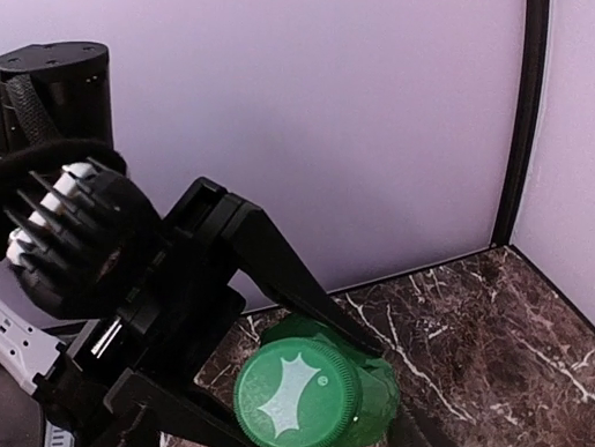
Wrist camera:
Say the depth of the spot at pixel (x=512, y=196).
68.8 centimetres
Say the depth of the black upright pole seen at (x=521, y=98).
59.5 centimetres
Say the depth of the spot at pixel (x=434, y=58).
52.3 centimetres
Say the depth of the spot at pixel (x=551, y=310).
55.9 centimetres
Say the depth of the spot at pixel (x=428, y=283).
64.3 centimetres
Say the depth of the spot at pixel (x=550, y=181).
60.6 centimetres
